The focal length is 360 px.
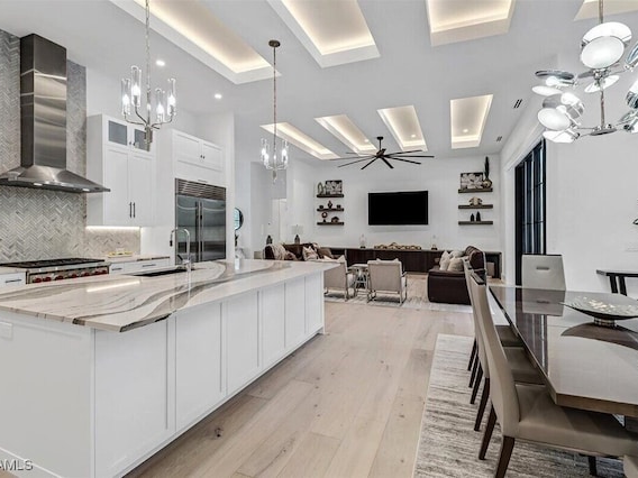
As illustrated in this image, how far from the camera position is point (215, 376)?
2.37 meters

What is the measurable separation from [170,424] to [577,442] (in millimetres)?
1981

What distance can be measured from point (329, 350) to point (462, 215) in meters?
7.46

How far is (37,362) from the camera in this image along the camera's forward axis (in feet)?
5.56

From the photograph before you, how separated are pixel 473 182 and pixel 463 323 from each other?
236 inches

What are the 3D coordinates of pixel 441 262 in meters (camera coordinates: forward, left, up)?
(7.00, -2.39, -0.45)

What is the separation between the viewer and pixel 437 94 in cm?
518

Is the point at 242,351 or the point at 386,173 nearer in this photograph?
the point at 242,351

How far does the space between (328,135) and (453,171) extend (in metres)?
4.40

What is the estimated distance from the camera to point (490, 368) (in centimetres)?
182

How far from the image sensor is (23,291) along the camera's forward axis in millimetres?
2085

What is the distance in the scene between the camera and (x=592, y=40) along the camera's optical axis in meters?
2.06

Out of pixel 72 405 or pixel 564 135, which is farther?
pixel 564 135

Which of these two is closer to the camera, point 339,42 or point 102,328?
point 102,328

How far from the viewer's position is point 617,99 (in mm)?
4024

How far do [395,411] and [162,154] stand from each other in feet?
14.5

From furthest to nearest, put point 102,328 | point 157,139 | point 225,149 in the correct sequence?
point 225,149 → point 157,139 → point 102,328

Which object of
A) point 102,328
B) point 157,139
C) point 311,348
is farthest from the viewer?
point 157,139

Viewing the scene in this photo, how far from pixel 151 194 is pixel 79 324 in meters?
3.77

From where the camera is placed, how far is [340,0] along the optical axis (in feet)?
11.0

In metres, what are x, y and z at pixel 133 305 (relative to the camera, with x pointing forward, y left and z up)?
(1.80, 0.94, -0.34)

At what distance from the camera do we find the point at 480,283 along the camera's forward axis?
6.38 feet

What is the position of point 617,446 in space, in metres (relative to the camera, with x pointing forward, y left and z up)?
(1.43, -1.17, -0.82)
